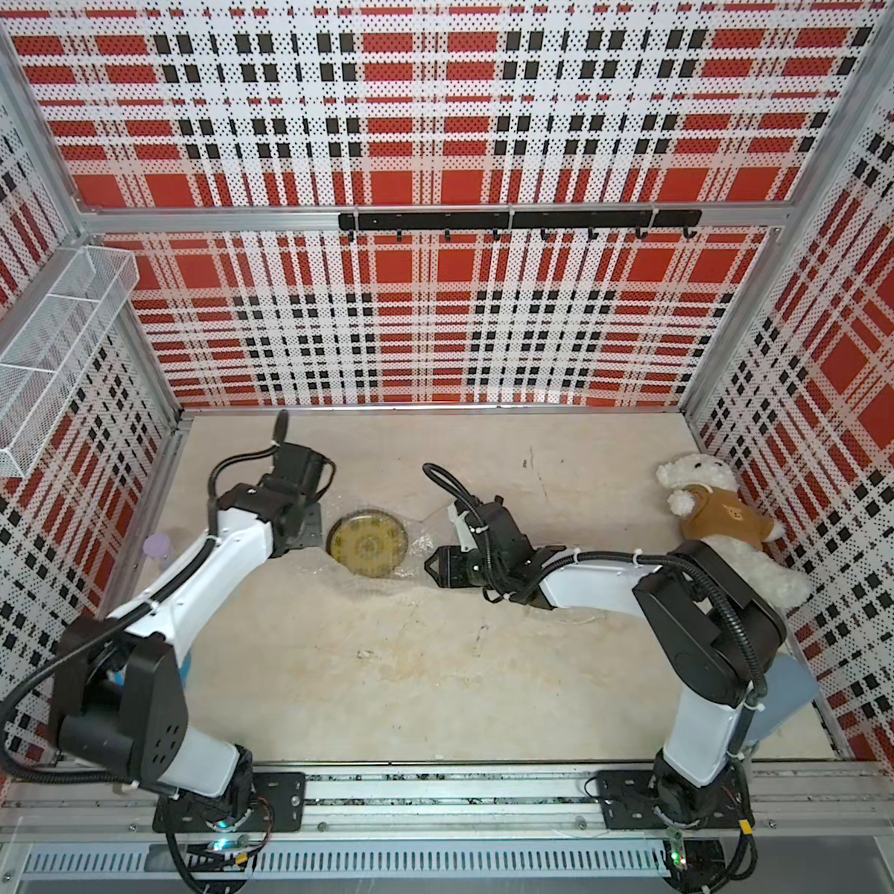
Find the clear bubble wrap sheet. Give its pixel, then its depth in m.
(375, 638), 0.903 m
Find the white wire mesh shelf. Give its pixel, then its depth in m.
(58, 336), 0.815 m
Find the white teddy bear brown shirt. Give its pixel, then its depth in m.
(703, 490), 0.978 m
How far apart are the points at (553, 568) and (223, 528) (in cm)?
38.8
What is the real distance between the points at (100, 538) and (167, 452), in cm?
27.5
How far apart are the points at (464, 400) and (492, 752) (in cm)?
74.5
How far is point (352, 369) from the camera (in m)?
1.22
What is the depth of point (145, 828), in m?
0.73
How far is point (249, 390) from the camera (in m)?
1.25
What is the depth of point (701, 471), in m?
1.02
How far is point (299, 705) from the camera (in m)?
0.84
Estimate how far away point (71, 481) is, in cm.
91.6
